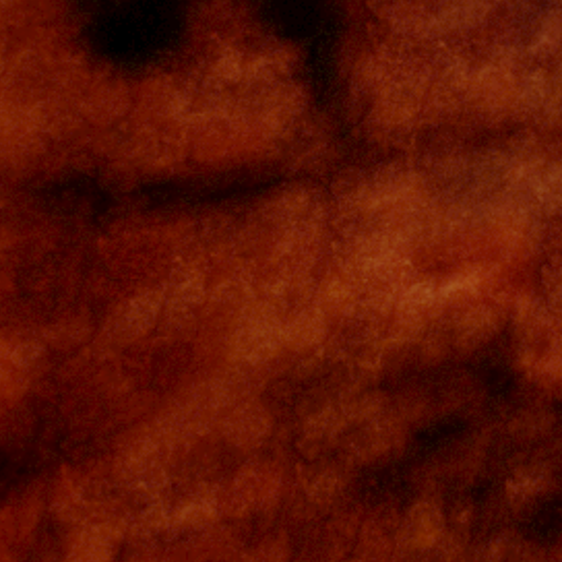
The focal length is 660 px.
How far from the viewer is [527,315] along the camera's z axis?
146 cm

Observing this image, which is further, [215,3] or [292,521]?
[292,521]

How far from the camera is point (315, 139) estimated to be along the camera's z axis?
4.54 feet

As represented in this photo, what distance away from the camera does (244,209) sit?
1402mm

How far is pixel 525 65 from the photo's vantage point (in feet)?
4.44

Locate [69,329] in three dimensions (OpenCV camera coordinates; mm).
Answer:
(-431, 93, 1437)

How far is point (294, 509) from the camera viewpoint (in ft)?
4.78

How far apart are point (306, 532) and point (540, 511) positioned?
57 centimetres

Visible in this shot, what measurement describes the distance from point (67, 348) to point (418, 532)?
84 cm

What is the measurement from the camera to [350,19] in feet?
4.46

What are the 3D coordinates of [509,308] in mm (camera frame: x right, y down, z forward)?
(510, 59, 1435)

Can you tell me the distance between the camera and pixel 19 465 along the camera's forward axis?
1465 millimetres

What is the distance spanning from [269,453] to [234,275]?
384mm

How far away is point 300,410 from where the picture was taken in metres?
1.44

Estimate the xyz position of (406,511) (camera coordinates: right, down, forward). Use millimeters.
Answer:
(275, 488, 1449)

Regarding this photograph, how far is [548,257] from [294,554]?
853 mm

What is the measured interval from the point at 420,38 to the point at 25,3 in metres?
0.83

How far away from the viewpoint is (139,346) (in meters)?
1.44

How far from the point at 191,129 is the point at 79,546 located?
90 cm
